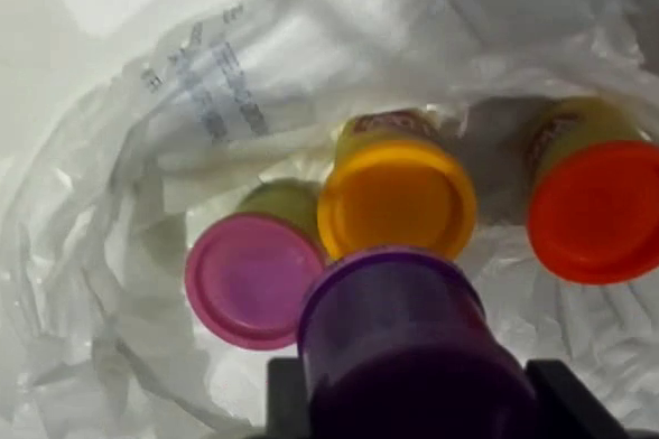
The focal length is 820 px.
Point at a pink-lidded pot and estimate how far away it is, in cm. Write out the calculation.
Pixel: (257, 287)
Endpoints: (223, 338), (292, 179)
Apparent size = sqrt((292 - 223)^2 + (338 - 179)^2) = 173 px
Physical size ≈ 6.2 cm
Depth = focal length * physical size / apparent size = 820 * 6.2 / 173 = 29.4 cm
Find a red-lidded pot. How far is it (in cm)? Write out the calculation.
Pixel: (613, 215)
Endpoints: (547, 269), (651, 140)
Apparent size = sqrt((651 - 547)^2 + (269 - 140)^2) = 166 px
Physical size ≈ 5.0 cm
Depth = focal length * physical size / apparent size = 820 * 5.0 / 166 = 24.7 cm
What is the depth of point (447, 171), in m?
0.256
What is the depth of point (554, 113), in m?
0.286
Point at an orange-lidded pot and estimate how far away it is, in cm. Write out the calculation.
Pixel: (397, 198)
Endpoints: (322, 190), (474, 190)
Apparent size = 474 - 322 = 152 px
Physical size ≈ 4.8 cm
Depth = focal length * physical size / apparent size = 820 * 4.8 / 152 = 25.9 cm
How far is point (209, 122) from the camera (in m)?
0.254
